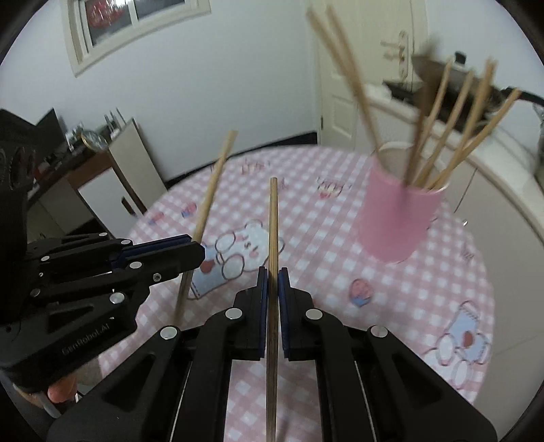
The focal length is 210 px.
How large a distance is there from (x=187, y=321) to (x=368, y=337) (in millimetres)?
199

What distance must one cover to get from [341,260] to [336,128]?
148.2 cm

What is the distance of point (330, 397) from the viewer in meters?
0.040

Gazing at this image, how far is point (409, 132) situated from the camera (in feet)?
1.211

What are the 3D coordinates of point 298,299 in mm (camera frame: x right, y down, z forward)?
(12, 35, 91)

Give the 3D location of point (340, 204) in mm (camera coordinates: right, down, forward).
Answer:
(98, -25, 284)

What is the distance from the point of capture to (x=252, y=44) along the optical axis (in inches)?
41.76

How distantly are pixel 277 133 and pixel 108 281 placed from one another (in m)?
1.739

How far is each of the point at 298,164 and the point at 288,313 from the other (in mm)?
316

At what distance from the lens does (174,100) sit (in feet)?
3.833

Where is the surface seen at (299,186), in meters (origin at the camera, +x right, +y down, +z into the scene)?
(0.044, -0.054, 0.321)

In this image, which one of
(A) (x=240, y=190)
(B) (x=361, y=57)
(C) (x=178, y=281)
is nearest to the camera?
(C) (x=178, y=281)

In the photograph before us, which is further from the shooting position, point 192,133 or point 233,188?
point 192,133

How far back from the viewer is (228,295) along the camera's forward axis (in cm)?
21.7

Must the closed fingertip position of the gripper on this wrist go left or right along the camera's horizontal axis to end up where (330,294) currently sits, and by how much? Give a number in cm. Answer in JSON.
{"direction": "right", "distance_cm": 6.0}

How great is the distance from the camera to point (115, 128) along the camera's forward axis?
1.035 m

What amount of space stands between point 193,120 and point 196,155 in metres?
0.293

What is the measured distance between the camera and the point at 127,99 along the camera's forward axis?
100.7 centimetres

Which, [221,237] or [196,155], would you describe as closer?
[221,237]

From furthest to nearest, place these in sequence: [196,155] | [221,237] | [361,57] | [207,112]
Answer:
[196,155] → [207,112] → [361,57] → [221,237]

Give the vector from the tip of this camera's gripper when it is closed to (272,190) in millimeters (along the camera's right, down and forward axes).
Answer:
(0, -62, 45)

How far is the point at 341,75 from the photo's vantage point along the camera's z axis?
107.0 cm

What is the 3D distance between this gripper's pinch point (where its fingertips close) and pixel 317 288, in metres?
0.099

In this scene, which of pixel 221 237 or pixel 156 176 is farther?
pixel 156 176

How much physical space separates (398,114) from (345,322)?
455mm

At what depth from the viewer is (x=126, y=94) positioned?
38.70 inches

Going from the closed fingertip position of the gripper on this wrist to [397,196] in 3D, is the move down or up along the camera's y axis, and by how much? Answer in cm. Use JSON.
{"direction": "up", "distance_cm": 5.7}
